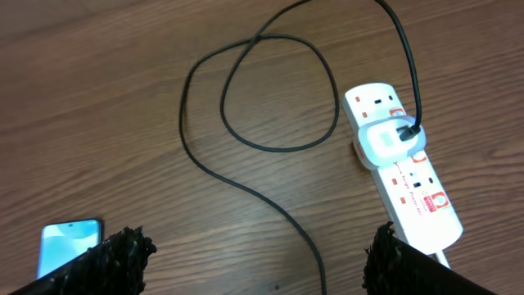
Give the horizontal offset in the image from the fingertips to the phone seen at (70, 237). left: 23.5 centimeters
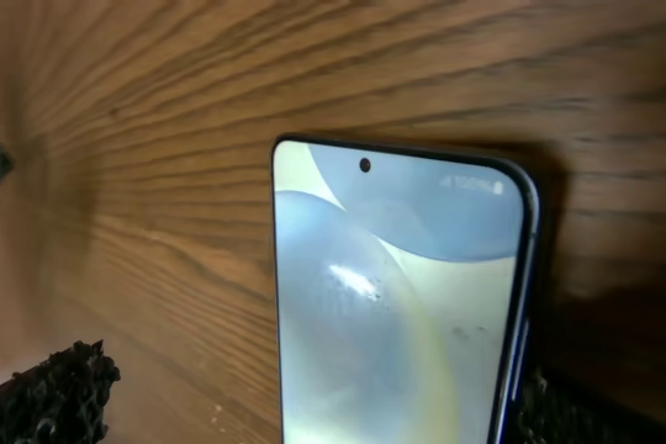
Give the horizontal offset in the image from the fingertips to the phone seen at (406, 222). right: 2.3 centimeters
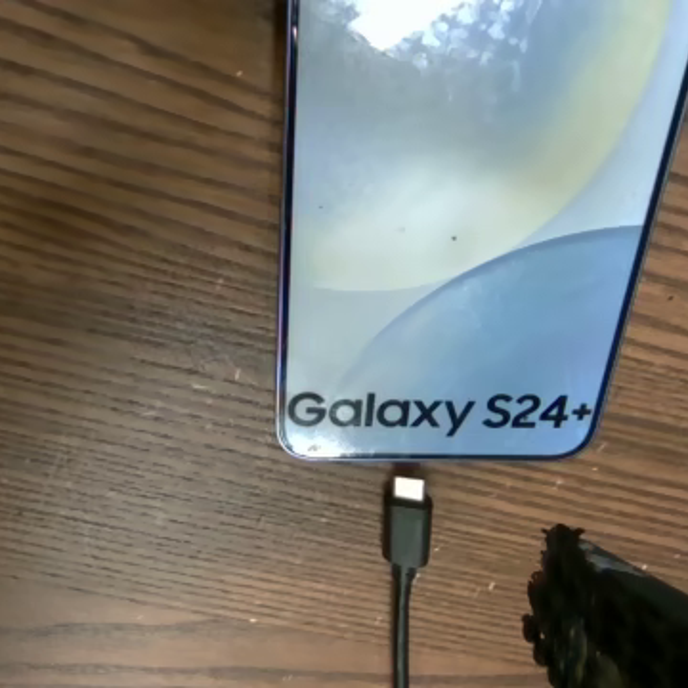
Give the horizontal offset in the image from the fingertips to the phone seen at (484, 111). right: 4.5 centimeters
